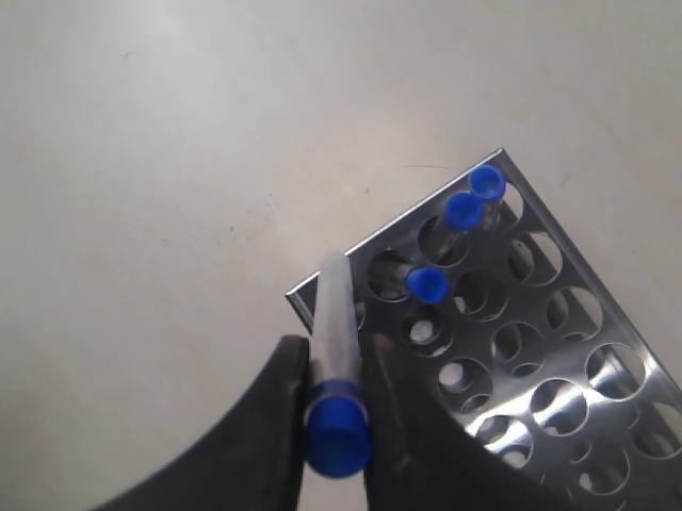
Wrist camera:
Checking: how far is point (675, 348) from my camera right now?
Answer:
Around 284 millimeters
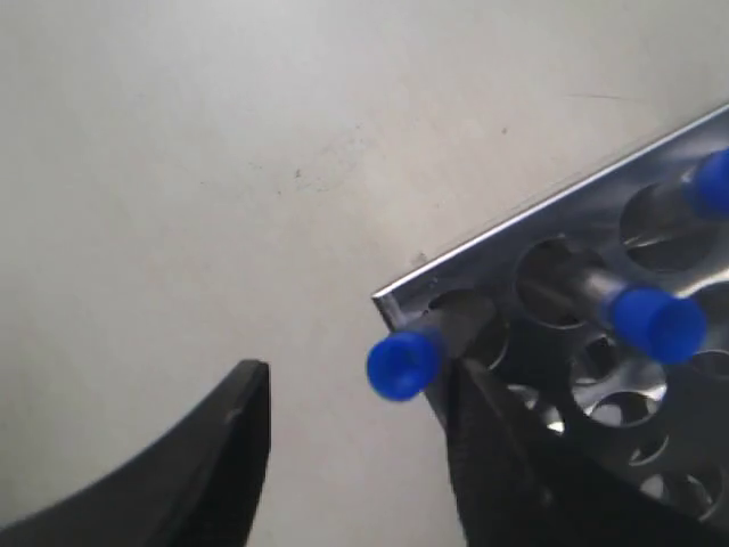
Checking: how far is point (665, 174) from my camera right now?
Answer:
Around 127 millimeters
